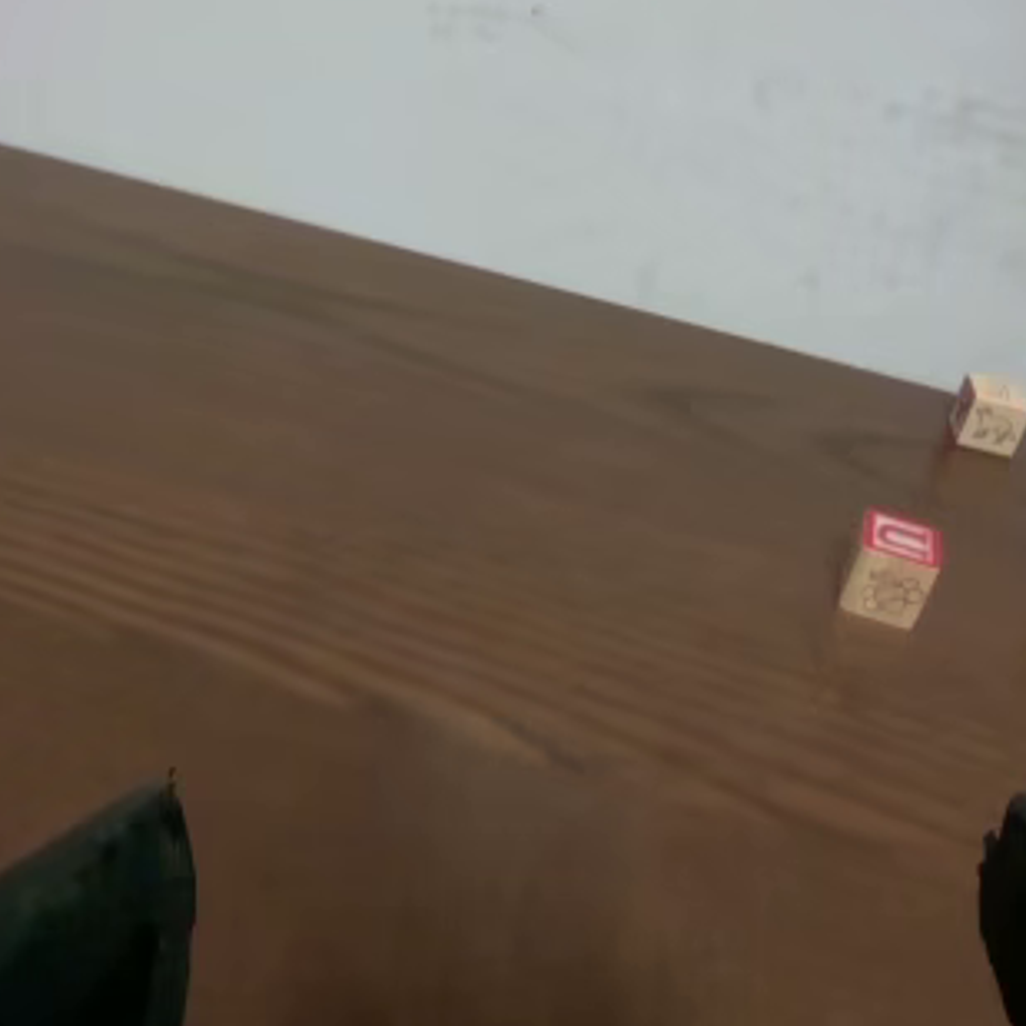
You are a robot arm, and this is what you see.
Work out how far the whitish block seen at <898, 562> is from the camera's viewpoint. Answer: 40.5 cm
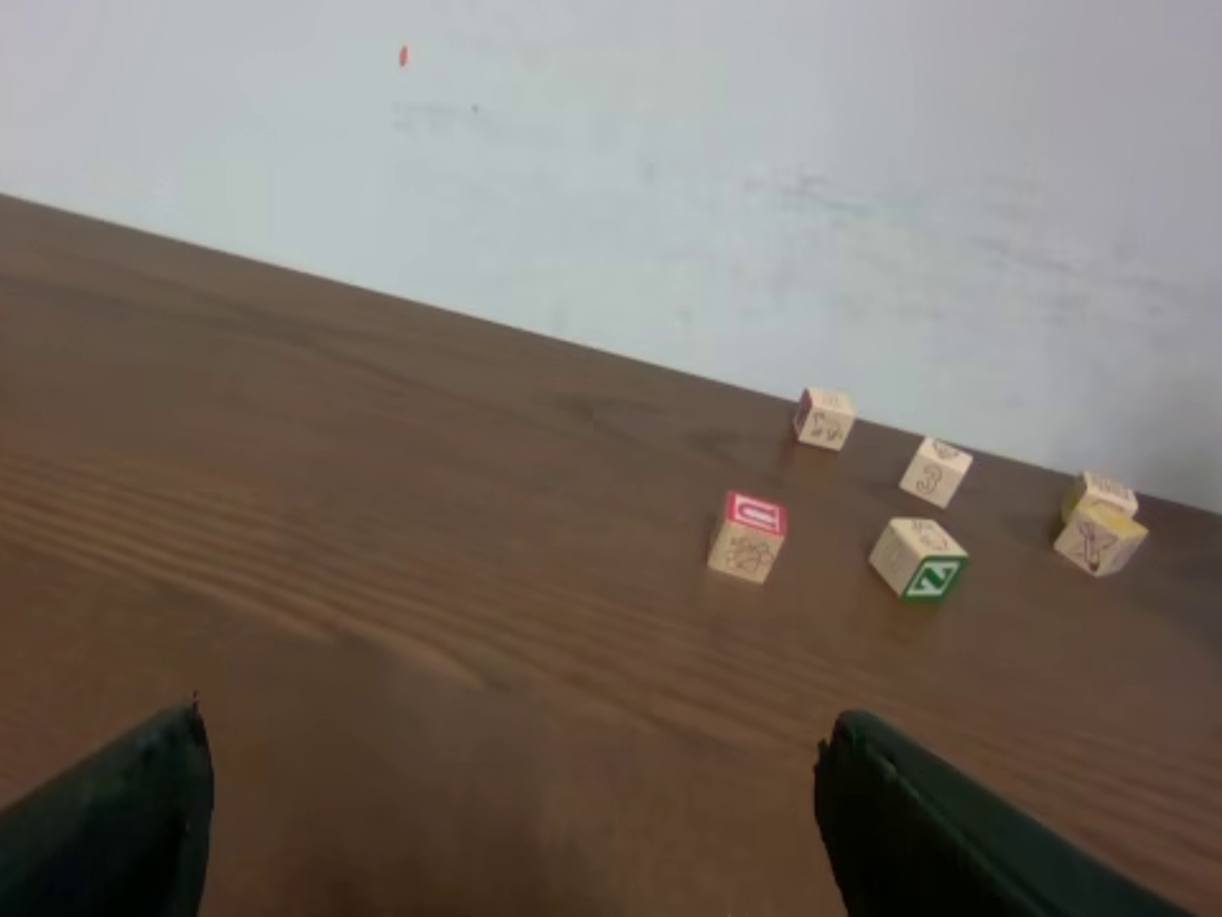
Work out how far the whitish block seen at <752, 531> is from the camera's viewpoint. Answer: 40.5 cm
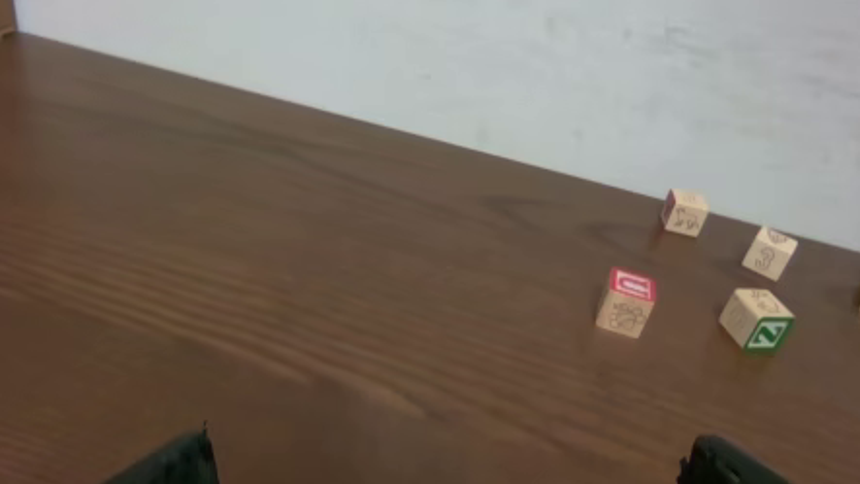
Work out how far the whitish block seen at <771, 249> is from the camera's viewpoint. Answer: 51.5 cm
